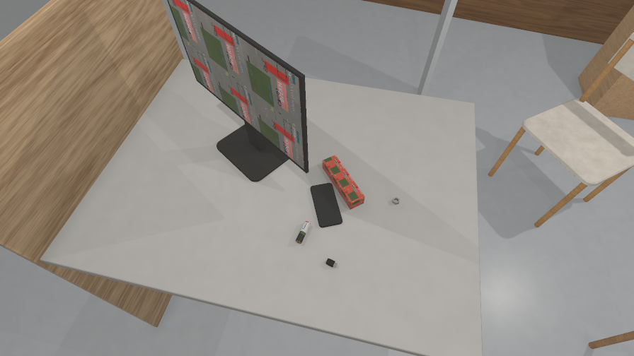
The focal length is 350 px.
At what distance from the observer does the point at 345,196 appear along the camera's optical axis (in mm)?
1020

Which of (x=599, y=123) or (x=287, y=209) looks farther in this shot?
(x=599, y=123)

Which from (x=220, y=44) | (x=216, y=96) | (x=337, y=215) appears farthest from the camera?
(x=216, y=96)

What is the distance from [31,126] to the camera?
0.856 meters

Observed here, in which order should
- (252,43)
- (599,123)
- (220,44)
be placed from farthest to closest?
(599,123), (220,44), (252,43)

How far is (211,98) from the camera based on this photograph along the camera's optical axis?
1.301 meters

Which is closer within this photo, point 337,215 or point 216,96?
point 337,215

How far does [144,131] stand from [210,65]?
0.411 meters

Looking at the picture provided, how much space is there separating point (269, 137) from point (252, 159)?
174 mm

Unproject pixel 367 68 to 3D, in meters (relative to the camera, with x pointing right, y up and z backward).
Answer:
(0.395, 0.858, -2.708)

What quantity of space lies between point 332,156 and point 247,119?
11.27 inches

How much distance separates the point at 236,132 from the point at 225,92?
196mm

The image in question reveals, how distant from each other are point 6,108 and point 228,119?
0.598 m

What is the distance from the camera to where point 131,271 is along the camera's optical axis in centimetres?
92.9

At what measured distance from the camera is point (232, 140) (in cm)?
117.3

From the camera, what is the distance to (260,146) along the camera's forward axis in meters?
1.125

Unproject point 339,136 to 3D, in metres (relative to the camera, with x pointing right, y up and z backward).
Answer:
(0.077, 0.142, -1.193)

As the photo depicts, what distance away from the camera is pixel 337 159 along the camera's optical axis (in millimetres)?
1089

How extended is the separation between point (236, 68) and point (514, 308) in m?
1.692

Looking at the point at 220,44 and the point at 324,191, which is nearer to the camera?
the point at 220,44

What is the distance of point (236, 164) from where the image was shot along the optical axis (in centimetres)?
111.6

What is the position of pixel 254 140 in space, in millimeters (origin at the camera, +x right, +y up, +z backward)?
(-202, 120, -1117)

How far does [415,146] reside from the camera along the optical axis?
3.830ft
